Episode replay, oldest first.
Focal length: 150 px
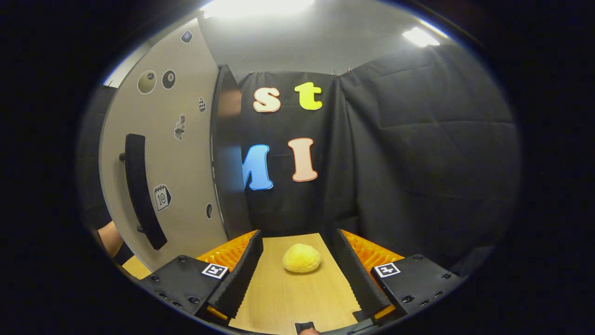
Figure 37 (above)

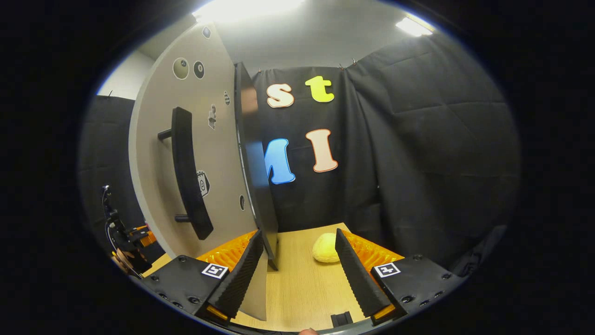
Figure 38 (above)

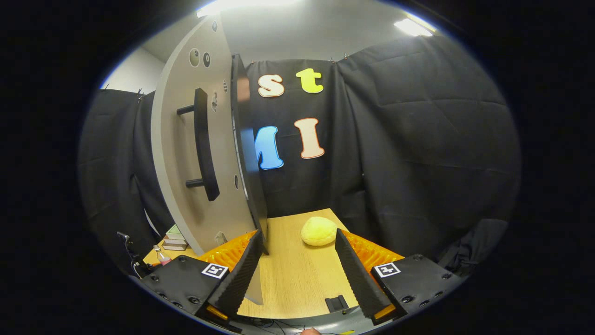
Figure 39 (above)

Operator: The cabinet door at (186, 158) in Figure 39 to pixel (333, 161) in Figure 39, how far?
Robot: The distance is about 35.1 inches.
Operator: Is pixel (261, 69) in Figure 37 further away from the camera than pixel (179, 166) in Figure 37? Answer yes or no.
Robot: Yes.
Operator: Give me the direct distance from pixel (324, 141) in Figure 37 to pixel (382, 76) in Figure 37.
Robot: The distance is about 23.4 inches.
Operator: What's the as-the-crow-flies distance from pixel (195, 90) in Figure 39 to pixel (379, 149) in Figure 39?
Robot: Around 34.3 inches, point to point.
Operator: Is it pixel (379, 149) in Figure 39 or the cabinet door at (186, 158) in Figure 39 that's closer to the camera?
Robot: The cabinet door at (186, 158) in Figure 39, I think.
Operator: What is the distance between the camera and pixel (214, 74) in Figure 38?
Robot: It's about 8.4 inches away.
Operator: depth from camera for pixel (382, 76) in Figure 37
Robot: The camera is 22.5 inches from pixel (382, 76) in Figure 37.
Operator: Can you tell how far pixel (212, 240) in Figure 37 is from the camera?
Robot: Roughly 12.0 inches from the viewpoint.
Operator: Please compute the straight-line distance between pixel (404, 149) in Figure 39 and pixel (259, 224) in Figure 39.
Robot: 31.5 inches or so.
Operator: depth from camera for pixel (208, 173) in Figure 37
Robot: It's about 14.0 inches away.
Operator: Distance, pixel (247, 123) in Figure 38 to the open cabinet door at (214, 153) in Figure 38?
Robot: That's roughly 9.9 inches.
